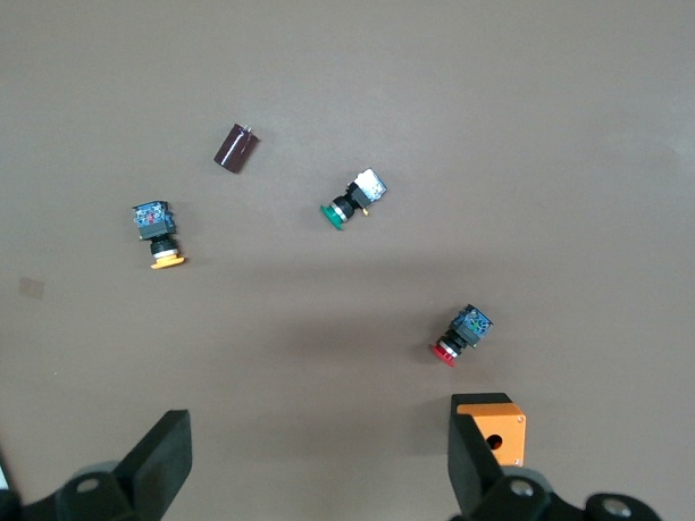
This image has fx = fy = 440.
- the spot at pixel x=36, y=19/the spot at pixel x=304, y=502 closer to camera: the spot at pixel x=36, y=19
- estimated depth of the spot at pixel x=298, y=185: 0.544 meters
- camera-to-spot at pixel x=564, y=209 distance: 0.554 meters
- distance from camera to the spot at pixel x=275, y=267: 0.559 meters
- camera range to the spot at pixel x=131, y=339: 0.571 meters
- the spot at pixel x=411, y=325 camera distance: 0.574 meters
- the spot at pixel x=36, y=19 to the spot at pixel x=298, y=185 dist: 0.352 meters
